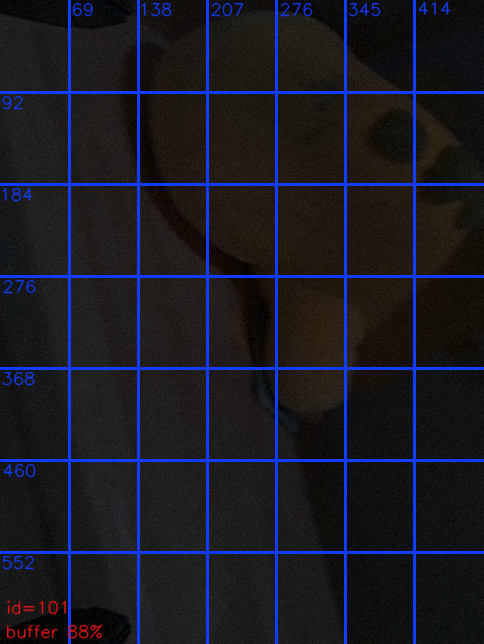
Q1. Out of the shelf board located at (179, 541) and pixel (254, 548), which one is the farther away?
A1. pixel (254, 548)

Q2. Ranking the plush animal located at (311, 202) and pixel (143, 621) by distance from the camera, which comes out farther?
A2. plush animal located at (311, 202)

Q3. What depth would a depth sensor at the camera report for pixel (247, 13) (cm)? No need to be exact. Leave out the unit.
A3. 26

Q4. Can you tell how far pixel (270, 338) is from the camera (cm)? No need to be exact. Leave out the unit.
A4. 34

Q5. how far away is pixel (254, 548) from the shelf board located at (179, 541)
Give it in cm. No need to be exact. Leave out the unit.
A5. 7

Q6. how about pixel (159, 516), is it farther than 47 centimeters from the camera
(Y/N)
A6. N.

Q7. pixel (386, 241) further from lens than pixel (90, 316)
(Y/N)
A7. Y.

